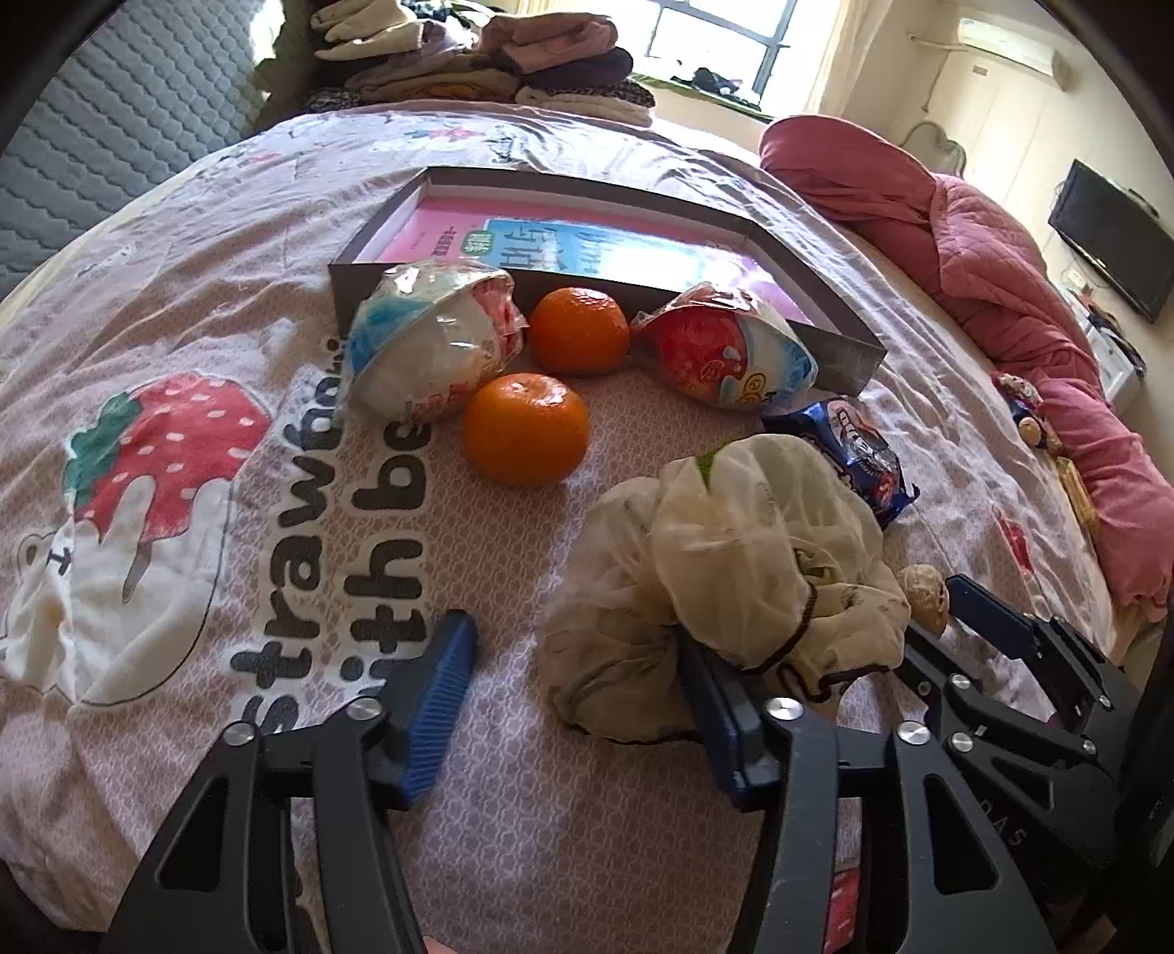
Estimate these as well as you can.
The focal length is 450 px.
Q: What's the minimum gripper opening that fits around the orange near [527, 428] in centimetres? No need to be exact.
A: 4 centimeters
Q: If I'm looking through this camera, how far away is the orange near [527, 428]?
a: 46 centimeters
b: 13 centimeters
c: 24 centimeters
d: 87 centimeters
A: b
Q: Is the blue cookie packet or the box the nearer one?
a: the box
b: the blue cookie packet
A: b
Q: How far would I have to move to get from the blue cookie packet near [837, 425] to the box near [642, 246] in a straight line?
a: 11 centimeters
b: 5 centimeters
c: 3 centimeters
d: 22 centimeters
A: d
